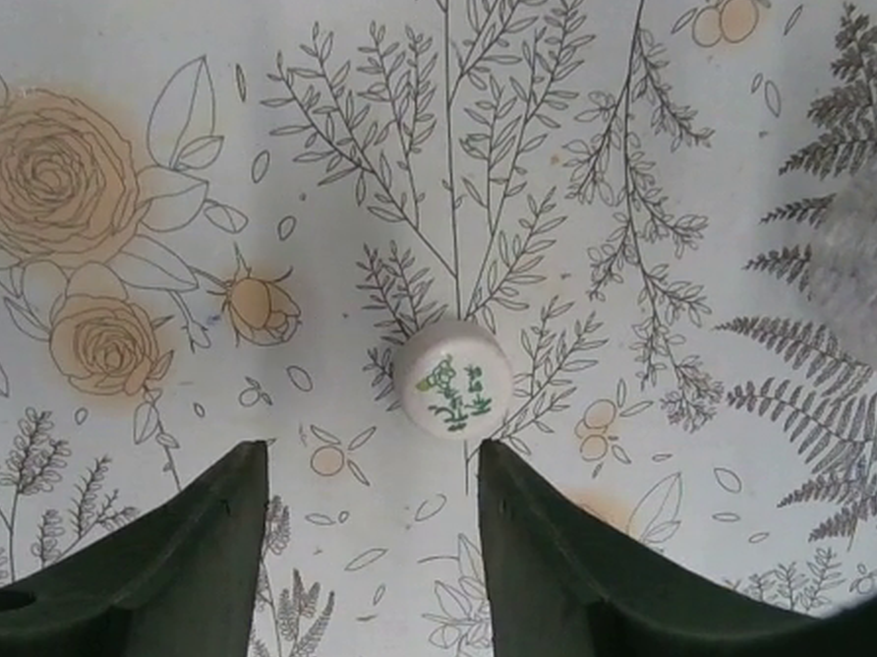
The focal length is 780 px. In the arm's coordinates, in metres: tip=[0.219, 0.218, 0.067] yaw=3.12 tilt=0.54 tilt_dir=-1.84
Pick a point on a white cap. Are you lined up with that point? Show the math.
White cap: pixel (453, 374)
Where the gripper would land: (343, 360)
Offset right in the image ~ 0.027 m
Offset up in the image ~ -0.001 m
Image right, in the arm's axes = (cos(yaw), sin(yaw)) = (cos(3.12), sin(3.12)) = (-1.000, 0.022)
Image up, in the arm's axes = (-sin(yaw), cos(yaw)) = (-0.022, -1.000)
Move = offset right * image right + offset up * image up = 0.027 * (-1.000, 0.022) + (-0.001) * (-0.022, -1.000) = (-0.027, 0.002) m
Target = tip + move = (0.219, 0.218) + (-0.027, 0.002) = (0.192, 0.220) m
Length of the move = sqrt((-0.027)**2 + 0.002**2) = 0.027 m
Lined up (within 0.02 m)? 0.027 >= 0.02, so no
